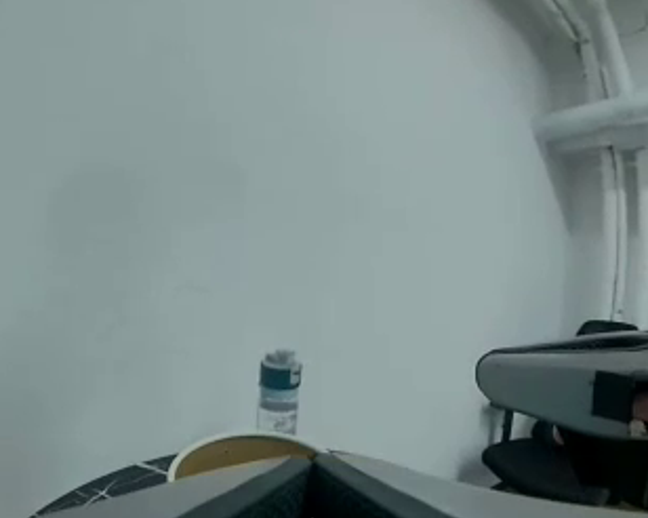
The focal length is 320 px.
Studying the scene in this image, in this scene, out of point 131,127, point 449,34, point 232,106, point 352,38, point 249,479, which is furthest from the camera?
point 449,34

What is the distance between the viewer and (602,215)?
147.1 centimetres

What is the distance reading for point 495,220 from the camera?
1.288 m

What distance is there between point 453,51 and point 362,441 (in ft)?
5.112

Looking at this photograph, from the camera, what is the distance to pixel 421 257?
1.053 metres

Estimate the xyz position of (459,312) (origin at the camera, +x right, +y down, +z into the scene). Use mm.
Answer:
(520, 199, 1152)

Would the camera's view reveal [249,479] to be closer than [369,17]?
Yes

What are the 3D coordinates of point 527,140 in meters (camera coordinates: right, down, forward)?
(1.058, -0.640, 1.484)

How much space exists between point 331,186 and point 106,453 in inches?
34.85

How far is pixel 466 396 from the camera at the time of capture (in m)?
1.170

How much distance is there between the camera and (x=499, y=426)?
129.1 cm

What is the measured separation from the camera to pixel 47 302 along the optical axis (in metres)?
0.515

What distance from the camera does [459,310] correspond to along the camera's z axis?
115.2cm

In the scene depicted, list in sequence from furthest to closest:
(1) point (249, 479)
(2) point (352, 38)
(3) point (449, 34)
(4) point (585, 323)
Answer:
(4) point (585, 323)
(3) point (449, 34)
(2) point (352, 38)
(1) point (249, 479)

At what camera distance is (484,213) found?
4.093ft

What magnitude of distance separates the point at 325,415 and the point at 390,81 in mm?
1095

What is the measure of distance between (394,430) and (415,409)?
111 millimetres

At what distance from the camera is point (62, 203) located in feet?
1.770

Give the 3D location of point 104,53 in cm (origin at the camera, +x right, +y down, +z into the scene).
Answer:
(-48.9, -47.9, 57.4)

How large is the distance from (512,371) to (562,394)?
0.085 ft

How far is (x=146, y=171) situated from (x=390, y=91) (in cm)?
80.2

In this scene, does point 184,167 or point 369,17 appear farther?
point 369,17

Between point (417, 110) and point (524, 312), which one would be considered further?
point (524, 312)
